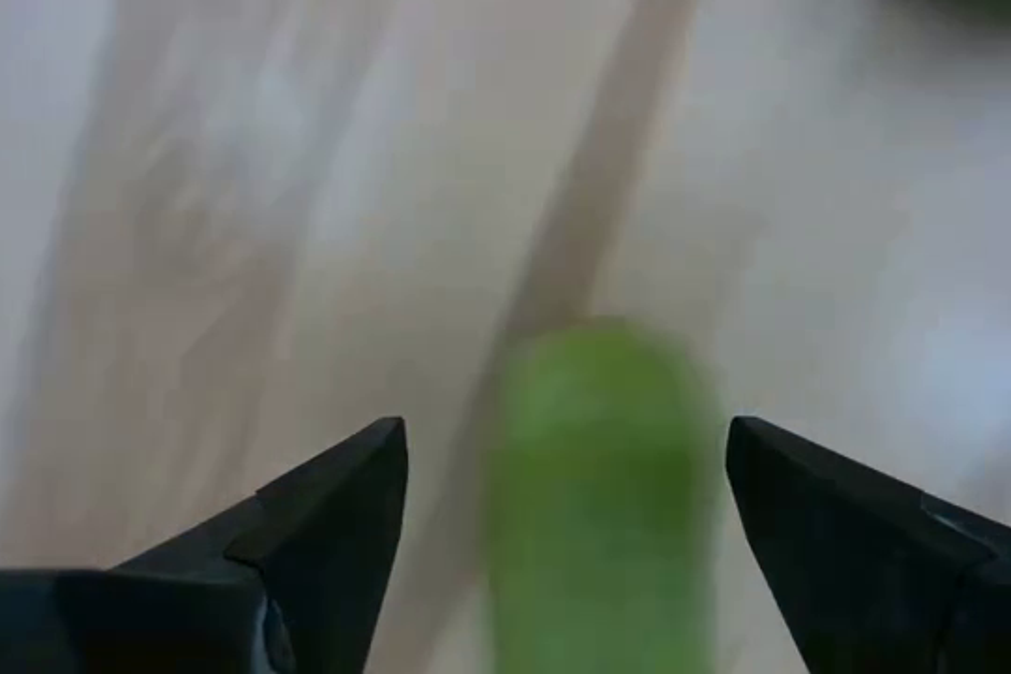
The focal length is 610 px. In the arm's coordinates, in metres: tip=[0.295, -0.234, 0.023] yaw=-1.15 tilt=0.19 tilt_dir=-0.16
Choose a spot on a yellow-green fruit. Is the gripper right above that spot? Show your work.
Yellow-green fruit: pixel (600, 485)
Where the gripper would land: (544, 406)
Error right in the picture ~ 0.013 m
Error up in the picture ~ -0.019 m
Picture right, in the arm's axes = (cos(yaw), sin(yaw)) = (cos(-1.15), sin(-1.15)) = (0.408, -0.913)
Picture up, in the arm's axes = (-sin(yaw), cos(yaw)) = (0.913, 0.408)
Move = error right * picture right + error up * picture up = 0.013 * (0.408, -0.913) + (-0.019) * (0.913, 0.408) = (-0.012, -0.020) m
Target = tip + move = (0.295, -0.234) + (-0.012, -0.020) = (0.283, -0.254) m
Length of the move = sqrt((-0.012)**2 + (-0.020)**2) = 0.023 m
Lined up (within 0.02 m)? 0.023 >= 0.02, so no
